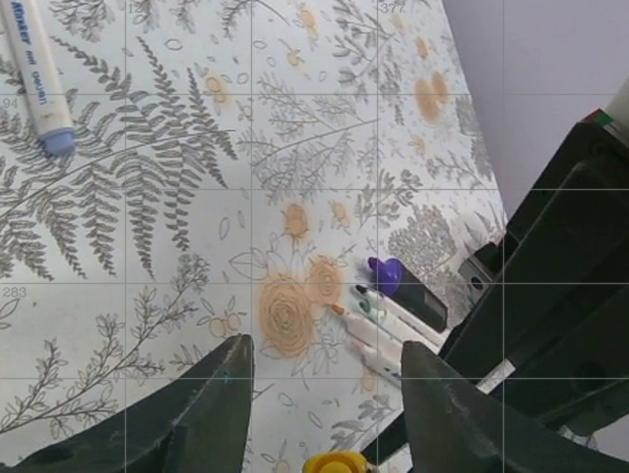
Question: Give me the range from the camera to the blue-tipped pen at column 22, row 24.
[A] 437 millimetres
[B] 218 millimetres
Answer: B

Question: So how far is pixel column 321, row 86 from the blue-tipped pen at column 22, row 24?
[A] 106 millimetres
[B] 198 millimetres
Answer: B

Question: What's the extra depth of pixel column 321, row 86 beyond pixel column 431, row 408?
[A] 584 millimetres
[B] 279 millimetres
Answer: B

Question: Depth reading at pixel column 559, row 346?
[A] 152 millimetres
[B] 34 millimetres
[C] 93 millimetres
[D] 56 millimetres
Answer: A

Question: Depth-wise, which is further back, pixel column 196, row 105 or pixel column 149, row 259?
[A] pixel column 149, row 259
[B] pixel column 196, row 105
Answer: B

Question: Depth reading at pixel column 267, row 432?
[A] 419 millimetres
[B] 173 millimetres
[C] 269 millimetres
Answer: C

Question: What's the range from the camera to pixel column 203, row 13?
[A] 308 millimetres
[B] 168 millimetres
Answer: A

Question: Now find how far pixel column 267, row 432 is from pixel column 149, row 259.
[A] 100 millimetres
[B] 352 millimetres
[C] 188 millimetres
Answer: A

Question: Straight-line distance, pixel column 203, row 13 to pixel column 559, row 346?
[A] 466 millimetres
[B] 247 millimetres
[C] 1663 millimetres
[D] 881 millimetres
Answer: B

